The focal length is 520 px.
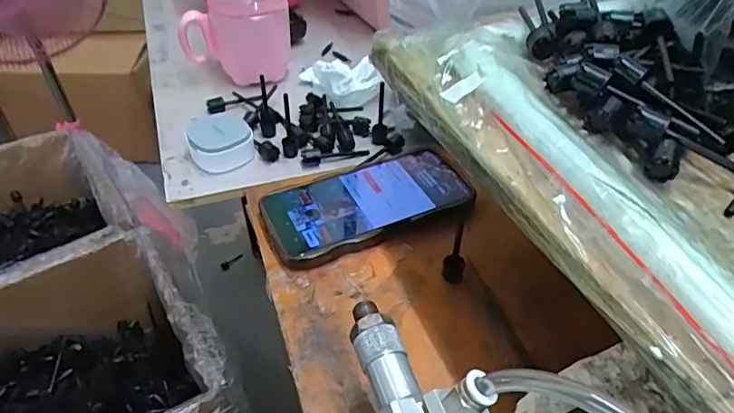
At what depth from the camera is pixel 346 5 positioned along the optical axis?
71.7 centimetres

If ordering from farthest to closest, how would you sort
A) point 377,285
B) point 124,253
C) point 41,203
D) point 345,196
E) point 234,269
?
1. point 234,269
2. point 41,203
3. point 124,253
4. point 345,196
5. point 377,285

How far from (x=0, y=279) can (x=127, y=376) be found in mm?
219

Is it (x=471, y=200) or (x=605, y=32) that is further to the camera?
(x=471, y=200)

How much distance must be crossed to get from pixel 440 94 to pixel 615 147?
98mm

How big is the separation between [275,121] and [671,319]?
38.7cm

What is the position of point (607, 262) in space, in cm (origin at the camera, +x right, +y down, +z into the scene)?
(9.6, 2.2, 20.8)

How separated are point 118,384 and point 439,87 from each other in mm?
699

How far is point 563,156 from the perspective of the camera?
0.24 meters

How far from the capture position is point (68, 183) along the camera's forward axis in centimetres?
97.0

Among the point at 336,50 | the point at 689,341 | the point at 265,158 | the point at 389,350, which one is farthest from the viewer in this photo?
the point at 336,50

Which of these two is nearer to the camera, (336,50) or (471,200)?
(471,200)

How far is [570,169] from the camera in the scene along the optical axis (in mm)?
237

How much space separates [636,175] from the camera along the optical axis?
242 mm

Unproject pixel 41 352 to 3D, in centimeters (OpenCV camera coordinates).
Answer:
(-48.7, 21.9, 78.1)

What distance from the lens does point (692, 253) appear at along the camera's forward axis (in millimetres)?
194

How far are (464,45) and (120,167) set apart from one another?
0.91 m

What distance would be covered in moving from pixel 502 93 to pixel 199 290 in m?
0.67

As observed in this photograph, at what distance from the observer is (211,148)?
44.5cm

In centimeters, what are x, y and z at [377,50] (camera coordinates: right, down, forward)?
(0.7, -10.8, 36.2)

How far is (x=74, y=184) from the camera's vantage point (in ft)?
3.19

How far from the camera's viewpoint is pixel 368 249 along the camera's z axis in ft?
1.29

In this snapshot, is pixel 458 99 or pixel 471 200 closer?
pixel 458 99
